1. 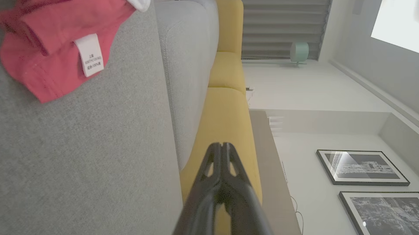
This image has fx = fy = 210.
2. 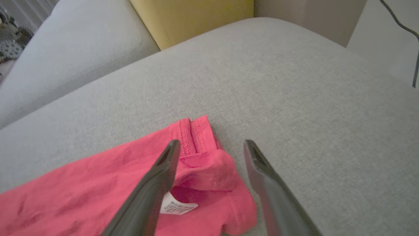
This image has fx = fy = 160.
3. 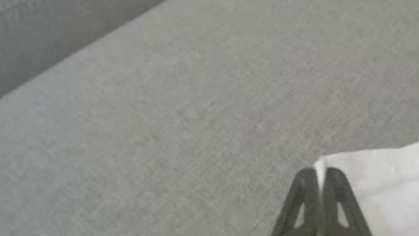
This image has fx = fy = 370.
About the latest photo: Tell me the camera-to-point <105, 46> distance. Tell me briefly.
The camera is 0.27 metres from point <105, 46>.
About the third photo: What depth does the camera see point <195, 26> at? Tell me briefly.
Around 0.26 metres.
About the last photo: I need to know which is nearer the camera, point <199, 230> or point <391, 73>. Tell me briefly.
Point <199, 230> is closer.
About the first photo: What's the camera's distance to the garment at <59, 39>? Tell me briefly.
About 0.14 metres from the camera.
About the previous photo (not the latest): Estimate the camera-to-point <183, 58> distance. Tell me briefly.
0.30 metres, roughly.
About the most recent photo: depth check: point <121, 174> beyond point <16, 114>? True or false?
False.
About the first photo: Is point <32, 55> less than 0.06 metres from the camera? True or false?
False.
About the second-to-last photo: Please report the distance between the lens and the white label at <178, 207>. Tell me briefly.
Its depth is about 0.13 metres.
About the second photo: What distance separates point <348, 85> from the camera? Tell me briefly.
About 0.20 metres from the camera.
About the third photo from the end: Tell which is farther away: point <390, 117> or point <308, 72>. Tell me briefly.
I think point <308, 72>.
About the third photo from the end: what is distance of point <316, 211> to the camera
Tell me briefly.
Around 1.39 metres.
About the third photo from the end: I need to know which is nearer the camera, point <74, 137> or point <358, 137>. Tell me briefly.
Pretty sure it's point <74, 137>.
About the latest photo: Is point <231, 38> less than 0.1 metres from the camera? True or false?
False.
